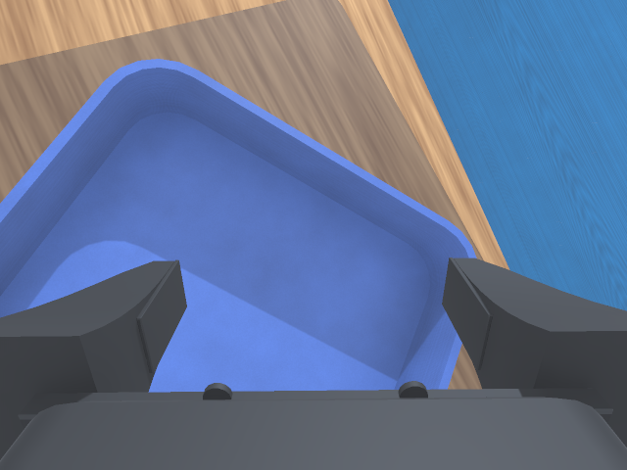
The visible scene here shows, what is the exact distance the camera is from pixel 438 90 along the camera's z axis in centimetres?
72.7

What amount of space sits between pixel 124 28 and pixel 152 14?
22 millimetres

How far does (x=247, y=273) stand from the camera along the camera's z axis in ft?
0.790

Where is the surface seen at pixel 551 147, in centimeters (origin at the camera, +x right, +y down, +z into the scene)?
(34.5, -12.7, 56.3)

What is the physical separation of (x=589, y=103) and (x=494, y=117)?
0.150 m

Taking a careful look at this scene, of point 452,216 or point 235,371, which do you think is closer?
point 235,371

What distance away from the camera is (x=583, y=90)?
50.0cm

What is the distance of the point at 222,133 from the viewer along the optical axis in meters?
0.254

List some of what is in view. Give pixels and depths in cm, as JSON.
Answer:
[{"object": "tray", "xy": [242, 237], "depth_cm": 24.5}]

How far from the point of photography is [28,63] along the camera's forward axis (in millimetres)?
237

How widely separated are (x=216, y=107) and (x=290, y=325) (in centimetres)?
13.9

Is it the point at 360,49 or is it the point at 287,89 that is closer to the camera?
the point at 287,89

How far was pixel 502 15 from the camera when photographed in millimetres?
568

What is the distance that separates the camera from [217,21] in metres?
0.280

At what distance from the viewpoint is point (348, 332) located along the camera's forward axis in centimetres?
25.0

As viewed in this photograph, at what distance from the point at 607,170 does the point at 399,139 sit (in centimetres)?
37.7

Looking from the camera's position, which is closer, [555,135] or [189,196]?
[189,196]

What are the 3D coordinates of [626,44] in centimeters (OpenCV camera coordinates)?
(35.8, -21.8, 44.4)
